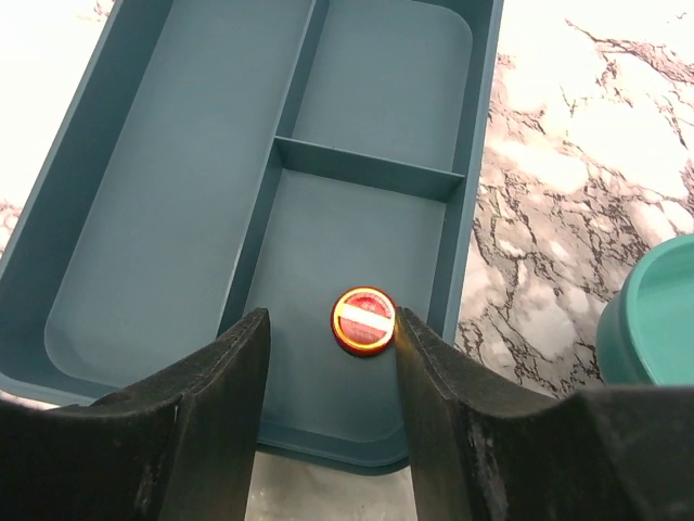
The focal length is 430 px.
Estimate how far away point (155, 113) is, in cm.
18.9
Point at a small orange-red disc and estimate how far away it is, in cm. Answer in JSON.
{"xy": [362, 319], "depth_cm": 16.0}
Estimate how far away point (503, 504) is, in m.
0.05
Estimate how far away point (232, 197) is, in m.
0.18
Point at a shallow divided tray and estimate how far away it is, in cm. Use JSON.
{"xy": [273, 154], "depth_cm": 17.2}
